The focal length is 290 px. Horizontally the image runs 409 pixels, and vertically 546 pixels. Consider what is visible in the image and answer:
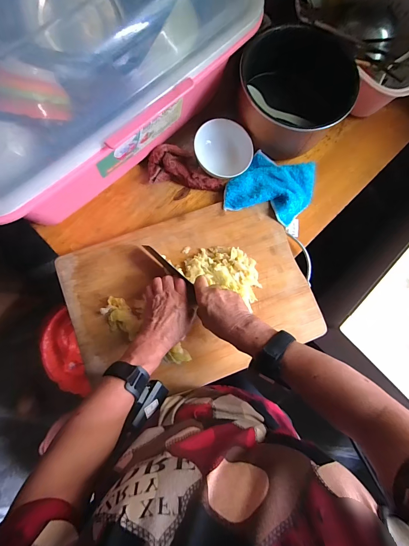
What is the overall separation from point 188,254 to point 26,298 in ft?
3.217

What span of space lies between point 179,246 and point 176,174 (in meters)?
0.147

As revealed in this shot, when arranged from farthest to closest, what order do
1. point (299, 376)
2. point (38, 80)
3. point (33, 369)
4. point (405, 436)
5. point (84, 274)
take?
point (33, 369) → point (84, 274) → point (38, 80) → point (299, 376) → point (405, 436)

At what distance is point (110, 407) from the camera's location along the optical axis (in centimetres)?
34.9

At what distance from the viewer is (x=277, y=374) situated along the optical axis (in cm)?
38.8

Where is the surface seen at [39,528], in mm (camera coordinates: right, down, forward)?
(-130, 201, 225)

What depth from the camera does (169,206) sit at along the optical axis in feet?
1.926

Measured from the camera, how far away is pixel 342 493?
20.7 cm

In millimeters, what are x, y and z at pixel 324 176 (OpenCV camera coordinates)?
(266, -214, 634)

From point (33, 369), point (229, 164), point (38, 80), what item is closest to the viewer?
point (38, 80)

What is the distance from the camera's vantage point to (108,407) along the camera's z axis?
34.8 cm

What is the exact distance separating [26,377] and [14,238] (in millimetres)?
584

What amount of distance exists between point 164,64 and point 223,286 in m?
0.358

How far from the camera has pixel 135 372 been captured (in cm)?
38.4

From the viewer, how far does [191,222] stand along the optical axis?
56.6 centimetres

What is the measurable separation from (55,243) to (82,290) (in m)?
0.112

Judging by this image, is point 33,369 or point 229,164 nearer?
point 229,164

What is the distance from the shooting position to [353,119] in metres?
0.659

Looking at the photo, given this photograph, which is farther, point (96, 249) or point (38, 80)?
point (96, 249)

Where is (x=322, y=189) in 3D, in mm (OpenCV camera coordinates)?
(258, -183, 627)

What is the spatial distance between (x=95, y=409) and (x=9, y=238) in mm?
1069

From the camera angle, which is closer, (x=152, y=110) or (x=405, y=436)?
(x=405, y=436)

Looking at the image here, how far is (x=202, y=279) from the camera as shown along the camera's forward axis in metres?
0.473
